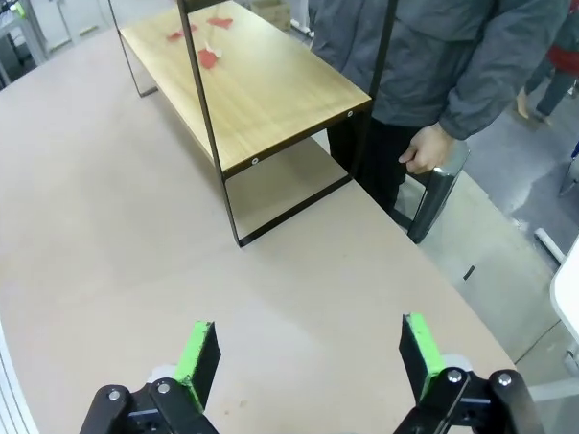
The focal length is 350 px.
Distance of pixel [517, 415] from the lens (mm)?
~67mm
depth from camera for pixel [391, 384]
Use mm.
~378mm
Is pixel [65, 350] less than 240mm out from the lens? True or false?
false
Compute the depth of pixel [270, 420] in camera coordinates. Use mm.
~355mm
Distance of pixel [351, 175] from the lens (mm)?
~527mm
